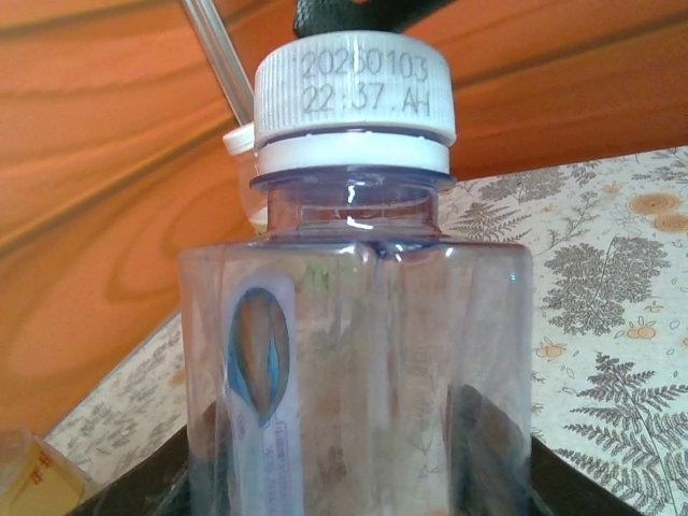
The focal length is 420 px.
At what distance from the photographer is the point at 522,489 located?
0.063 m

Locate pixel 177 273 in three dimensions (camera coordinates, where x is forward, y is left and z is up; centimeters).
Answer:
(65.1, 25.9, -2.6)

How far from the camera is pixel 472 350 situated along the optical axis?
0.221 ft

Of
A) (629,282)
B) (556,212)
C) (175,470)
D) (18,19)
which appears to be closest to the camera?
(175,470)

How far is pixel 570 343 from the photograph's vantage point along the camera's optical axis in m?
0.298

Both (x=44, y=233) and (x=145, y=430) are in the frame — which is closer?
(x=145, y=430)

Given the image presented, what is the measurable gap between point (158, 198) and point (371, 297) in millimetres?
638

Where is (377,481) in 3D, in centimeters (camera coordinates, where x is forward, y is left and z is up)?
(6.7, -0.5, -3.6)

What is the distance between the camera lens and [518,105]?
1.816 feet

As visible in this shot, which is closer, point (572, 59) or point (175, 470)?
point (175, 470)

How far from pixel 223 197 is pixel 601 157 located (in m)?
0.580

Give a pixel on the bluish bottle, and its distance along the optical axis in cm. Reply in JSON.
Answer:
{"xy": [355, 356], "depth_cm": 6.6}

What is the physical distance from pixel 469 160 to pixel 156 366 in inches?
19.90

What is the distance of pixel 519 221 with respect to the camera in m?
0.456

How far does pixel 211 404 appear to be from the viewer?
68 millimetres

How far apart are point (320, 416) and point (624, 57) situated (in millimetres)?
584

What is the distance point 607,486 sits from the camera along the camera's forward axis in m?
0.214

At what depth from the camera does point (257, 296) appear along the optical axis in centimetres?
6.5
